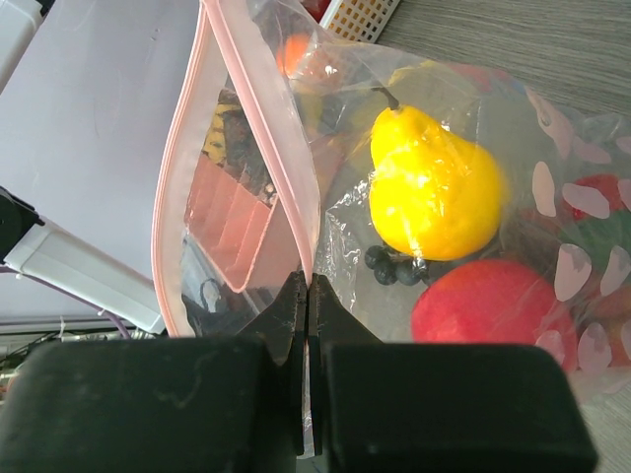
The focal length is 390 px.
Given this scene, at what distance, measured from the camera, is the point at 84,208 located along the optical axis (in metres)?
0.691

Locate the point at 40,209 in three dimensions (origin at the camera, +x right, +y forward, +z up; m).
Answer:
(-0.473, 0.654, 0.046)

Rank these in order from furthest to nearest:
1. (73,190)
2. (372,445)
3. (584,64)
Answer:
(73,190), (584,64), (372,445)

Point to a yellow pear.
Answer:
(434, 182)

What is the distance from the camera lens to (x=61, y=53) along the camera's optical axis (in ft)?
1.821

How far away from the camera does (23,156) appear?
59.7cm

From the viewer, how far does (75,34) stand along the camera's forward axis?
0.551 m

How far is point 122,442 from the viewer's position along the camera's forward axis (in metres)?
0.030

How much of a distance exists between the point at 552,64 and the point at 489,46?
6.5 centimetres

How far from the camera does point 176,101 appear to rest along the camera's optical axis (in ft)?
2.204

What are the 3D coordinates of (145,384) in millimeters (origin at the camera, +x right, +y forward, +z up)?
(-15, 33, -13)

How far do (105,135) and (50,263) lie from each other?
312 mm

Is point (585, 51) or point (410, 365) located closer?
point (410, 365)

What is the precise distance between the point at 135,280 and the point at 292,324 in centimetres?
45.1

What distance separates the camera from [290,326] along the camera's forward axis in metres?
0.090

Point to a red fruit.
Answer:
[483,307]

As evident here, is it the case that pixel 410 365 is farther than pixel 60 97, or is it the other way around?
pixel 60 97

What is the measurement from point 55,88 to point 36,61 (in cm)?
3.9

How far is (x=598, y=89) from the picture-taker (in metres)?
0.294
